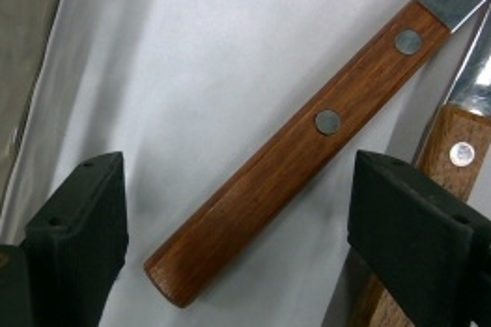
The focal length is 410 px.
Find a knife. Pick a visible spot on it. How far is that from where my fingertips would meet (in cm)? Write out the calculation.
Where the fingertips would meet: pixel (241, 178), depth: about 11.4 cm
Knife: pixel (189, 260), depth: about 10.6 cm
Ahead = object depth - fingertip depth = 10.6 - 11.4 = -0.8 cm
Right of the fingertips: about -1.4 cm
Down from the fingertips: about 2.1 cm
Total distance = sqrt(ahead^2 + right^2 + down^2) = sqrt((-0.8)^2 + (-1.4)^2 + 2.1^2) = 2.6 cm
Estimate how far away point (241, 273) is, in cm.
11.5
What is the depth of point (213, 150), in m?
0.113
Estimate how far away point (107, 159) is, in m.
0.090
